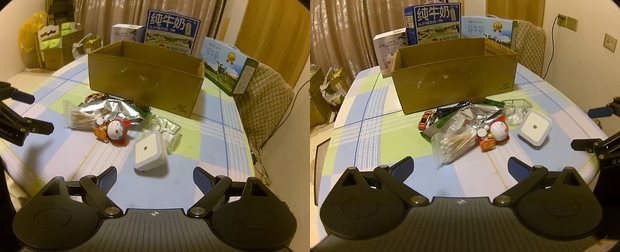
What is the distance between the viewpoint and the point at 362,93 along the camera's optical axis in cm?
46.4

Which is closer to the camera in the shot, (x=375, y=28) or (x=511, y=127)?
(x=511, y=127)

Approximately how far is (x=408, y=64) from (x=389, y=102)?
160mm

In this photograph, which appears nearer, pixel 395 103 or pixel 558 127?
pixel 558 127

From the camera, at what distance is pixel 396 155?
27.8 cm

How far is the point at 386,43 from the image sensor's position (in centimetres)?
44.0

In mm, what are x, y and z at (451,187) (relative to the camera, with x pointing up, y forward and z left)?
(-111, 230, 17)

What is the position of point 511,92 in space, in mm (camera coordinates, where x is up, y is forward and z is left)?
(98, 440, -163)

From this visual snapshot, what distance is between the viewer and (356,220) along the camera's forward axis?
0.036m

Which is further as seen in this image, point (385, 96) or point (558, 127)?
point (385, 96)

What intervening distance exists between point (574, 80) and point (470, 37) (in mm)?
749

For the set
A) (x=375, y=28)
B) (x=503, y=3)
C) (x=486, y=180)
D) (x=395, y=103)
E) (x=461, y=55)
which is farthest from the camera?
(x=375, y=28)

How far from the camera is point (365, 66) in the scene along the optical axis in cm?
129.9

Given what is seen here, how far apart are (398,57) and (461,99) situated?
0.238 m

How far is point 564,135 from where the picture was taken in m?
0.302

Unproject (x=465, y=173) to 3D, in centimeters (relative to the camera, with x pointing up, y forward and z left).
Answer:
(-9.2, 25.0, -0.7)

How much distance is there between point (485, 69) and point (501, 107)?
10.9 centimetres

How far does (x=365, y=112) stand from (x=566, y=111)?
636mm

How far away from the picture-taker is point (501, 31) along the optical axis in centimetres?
57.3

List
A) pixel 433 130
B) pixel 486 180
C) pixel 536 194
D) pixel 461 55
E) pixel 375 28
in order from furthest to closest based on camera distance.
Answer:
pixel 375 28 > pixel 461 55 > pixel 433 130 > pixel 486 180 > pixel 536 194

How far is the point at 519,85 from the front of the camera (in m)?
0.469

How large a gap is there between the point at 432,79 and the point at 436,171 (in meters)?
0.206

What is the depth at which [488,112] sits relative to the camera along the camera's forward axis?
322 millimetres
